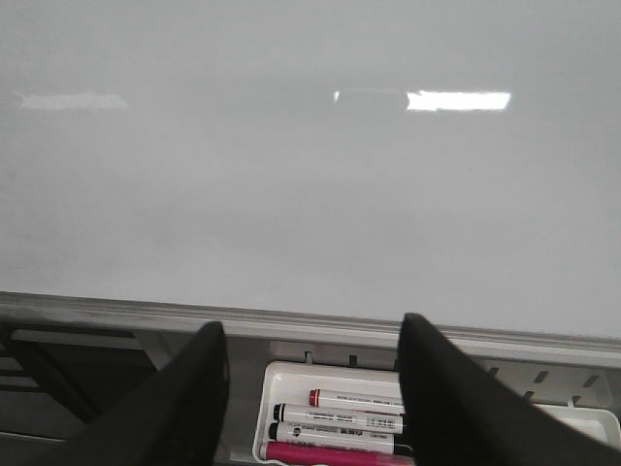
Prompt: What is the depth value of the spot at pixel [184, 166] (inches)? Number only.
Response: 11.5

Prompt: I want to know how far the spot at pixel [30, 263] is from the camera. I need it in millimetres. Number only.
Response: 326

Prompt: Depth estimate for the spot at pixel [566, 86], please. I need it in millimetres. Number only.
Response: 250

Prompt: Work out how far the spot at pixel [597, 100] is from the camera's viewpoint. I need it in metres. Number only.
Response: 0.250

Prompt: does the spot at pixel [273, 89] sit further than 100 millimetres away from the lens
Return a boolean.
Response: True

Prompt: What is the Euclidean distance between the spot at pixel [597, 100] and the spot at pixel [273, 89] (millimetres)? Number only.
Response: 173

